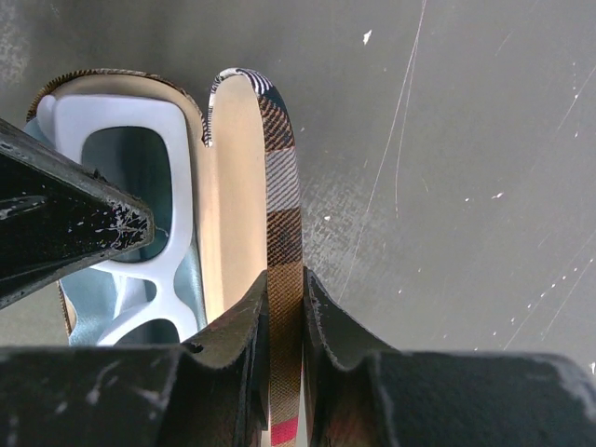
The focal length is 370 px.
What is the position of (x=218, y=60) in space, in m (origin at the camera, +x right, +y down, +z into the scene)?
(-0.036, -0.075, 0.163)

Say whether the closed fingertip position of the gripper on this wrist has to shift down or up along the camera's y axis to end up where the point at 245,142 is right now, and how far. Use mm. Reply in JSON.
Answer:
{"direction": "up", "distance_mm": 49}

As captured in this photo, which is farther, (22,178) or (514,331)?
(514,331)

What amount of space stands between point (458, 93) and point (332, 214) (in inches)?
3.52

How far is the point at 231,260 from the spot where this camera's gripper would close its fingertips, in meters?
0.025

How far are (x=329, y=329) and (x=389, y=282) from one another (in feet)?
0.432

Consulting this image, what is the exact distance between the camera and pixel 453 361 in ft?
0.109

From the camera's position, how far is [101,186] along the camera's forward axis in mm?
105

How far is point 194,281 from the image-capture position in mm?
154

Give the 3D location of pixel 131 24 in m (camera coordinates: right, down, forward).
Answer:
(-0.071, -0.086, 0.154)

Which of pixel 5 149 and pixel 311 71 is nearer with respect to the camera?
pixel 5 149

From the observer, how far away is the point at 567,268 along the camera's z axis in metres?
0.229

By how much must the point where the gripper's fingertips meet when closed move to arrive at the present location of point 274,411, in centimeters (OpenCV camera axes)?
(-0.4, 3.6, -3.8)

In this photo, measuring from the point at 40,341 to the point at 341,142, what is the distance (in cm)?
18.5

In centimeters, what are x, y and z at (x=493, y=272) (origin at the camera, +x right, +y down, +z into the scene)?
(11.9, 2.8, 22.0)

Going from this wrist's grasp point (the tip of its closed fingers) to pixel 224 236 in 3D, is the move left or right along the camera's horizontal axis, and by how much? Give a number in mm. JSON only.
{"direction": "left", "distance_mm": 27}

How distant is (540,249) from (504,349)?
71 millimetres

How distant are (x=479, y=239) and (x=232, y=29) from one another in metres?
0.173

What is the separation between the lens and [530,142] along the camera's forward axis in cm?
20.0

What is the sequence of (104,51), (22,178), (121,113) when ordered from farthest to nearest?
(104,51), (121,113), (22,178)

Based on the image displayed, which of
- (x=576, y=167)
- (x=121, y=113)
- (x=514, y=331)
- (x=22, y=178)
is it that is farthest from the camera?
(x=514, y=331)

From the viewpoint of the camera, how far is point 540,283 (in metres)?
0.229

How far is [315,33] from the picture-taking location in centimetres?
16.7

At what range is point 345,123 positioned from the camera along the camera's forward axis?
0.180 m

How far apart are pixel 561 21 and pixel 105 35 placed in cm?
21.9

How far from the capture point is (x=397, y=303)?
0.215 metres
